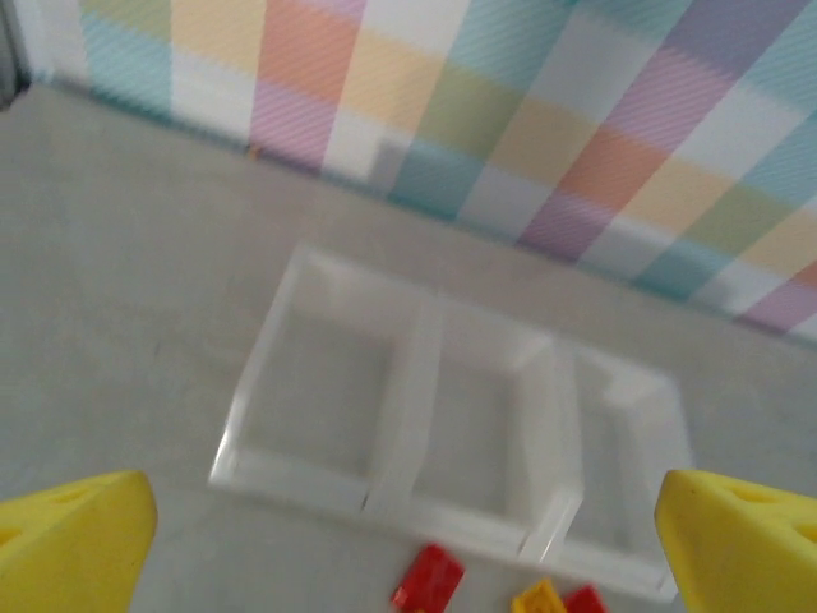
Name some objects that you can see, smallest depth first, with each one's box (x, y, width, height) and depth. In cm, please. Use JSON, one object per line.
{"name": "red toy block", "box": [391, 544, 74, 69], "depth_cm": 35.1}
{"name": "white plastic divided tray", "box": [211, 245, 478, 354], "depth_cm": 43.4}
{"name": "checkered cloth", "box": [36, 0, 781, 340], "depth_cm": 53.2}

